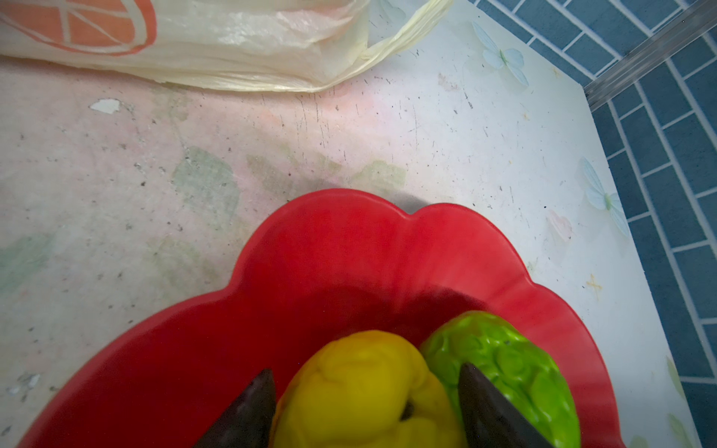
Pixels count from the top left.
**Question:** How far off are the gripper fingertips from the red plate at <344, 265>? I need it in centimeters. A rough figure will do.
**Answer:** 5 cm

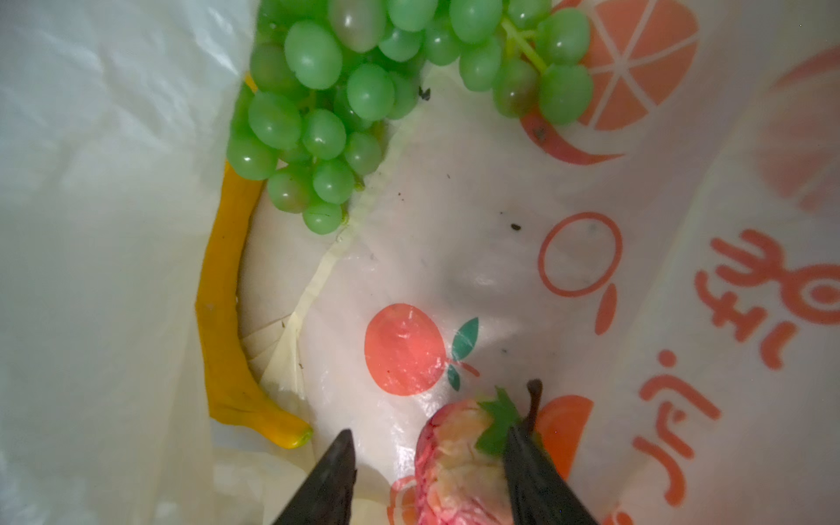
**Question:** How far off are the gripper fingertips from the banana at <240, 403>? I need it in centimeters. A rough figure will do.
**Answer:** 13 cm

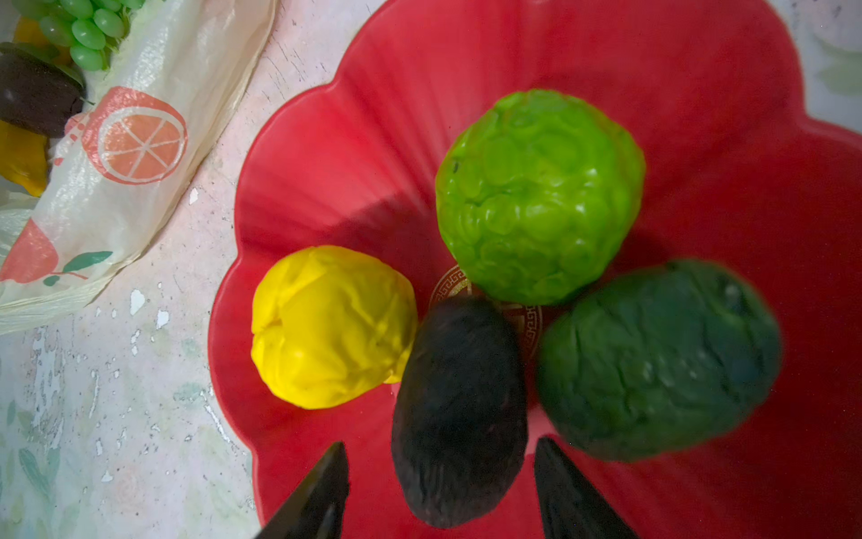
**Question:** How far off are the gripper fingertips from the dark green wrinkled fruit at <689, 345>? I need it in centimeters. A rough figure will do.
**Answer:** 8 cm

